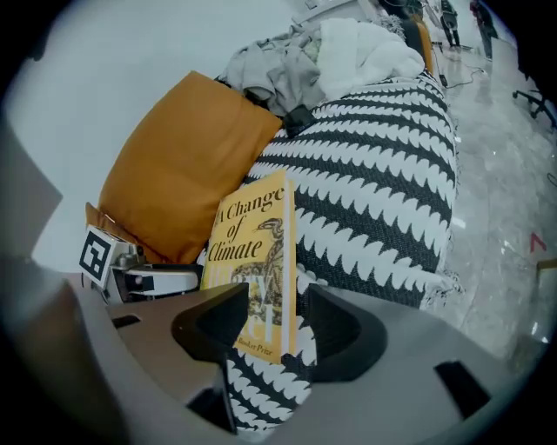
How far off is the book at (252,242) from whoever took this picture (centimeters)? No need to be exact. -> 16 centimeters
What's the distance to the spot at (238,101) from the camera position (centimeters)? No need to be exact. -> 28 centimeters
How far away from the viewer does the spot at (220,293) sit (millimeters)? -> 66 millimeters
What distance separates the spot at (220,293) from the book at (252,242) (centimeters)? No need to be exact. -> 10 centimeters
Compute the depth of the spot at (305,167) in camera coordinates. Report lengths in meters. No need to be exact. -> 0.21 meters
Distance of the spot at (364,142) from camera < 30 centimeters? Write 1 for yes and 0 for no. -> 1
